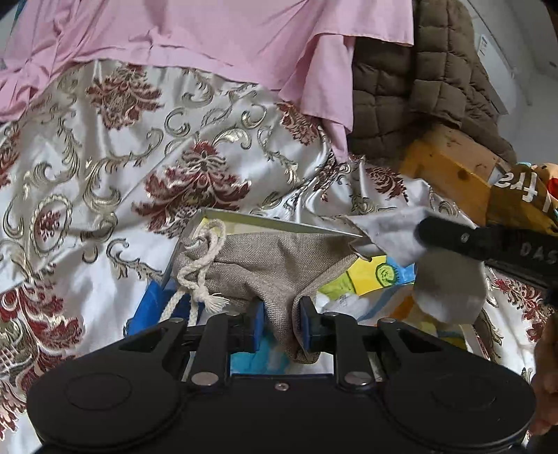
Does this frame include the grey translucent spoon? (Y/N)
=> N
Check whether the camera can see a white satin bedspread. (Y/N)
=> Y
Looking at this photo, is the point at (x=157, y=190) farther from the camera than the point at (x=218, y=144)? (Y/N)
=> N
